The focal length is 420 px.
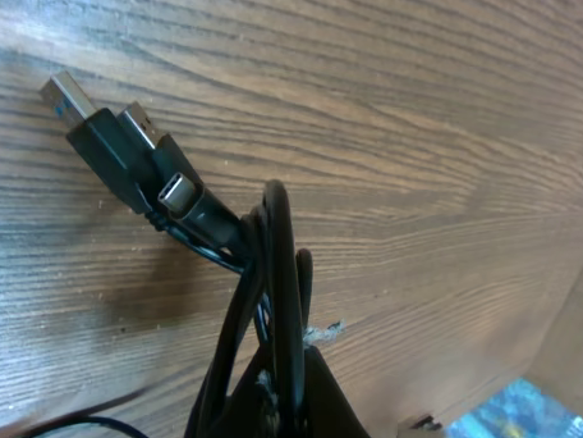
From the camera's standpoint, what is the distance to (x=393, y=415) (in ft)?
1.548

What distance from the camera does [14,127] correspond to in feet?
0.466

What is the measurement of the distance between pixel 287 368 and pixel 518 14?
334mm

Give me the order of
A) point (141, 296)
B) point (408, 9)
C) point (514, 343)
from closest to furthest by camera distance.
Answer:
point (141, 296) < point (408, 9) < point (514, 343)

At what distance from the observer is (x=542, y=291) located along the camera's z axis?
25.96 inches

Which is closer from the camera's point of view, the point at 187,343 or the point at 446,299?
the point at 187,343

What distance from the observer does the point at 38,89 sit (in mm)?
142

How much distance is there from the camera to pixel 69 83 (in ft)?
0.468

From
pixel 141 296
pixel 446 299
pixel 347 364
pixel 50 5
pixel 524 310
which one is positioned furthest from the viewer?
pixel 524 310

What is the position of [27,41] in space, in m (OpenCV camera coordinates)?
(-0.086, -0.058, 0.134)

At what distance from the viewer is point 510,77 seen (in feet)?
1.082

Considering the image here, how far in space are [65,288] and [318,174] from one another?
0.141 meters

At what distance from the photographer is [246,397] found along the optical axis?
0.067 m

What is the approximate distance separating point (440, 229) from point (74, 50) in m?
0.307

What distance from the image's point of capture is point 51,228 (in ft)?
0.534

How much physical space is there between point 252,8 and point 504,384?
0.816 meters

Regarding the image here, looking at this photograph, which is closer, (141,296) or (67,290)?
(67,290)

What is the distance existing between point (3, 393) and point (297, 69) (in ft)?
0.644

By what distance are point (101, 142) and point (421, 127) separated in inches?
8.92

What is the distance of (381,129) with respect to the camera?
26.0 centimetres

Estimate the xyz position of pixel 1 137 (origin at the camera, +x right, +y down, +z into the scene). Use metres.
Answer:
(-0.098, -0.028, 0.141)

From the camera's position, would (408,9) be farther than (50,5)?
Yes

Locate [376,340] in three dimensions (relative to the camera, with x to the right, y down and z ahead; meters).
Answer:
(0.076, 0.108, 0.370)
